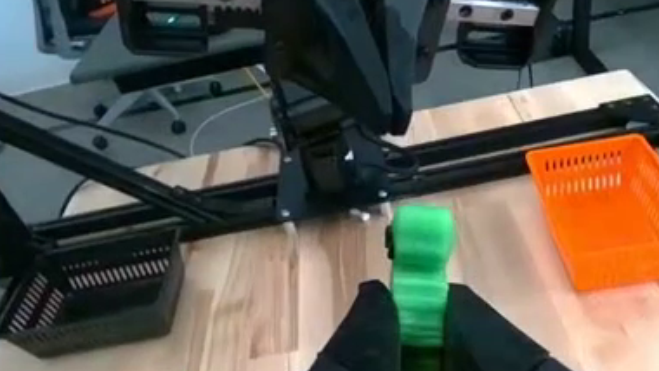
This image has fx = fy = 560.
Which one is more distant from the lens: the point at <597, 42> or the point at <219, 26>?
the point at <597, 42>
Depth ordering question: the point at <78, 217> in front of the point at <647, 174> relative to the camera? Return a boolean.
false
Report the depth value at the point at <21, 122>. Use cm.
56.8 centimetres
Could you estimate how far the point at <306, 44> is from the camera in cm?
22.0 centimetres
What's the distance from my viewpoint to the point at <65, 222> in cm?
69.4 centimetres
